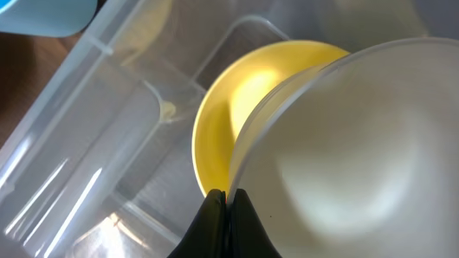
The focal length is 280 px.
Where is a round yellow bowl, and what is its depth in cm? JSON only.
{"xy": [275, 61], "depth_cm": 17.7}
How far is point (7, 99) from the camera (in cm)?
21.3
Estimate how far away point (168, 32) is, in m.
0.213
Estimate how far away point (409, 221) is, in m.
0.128
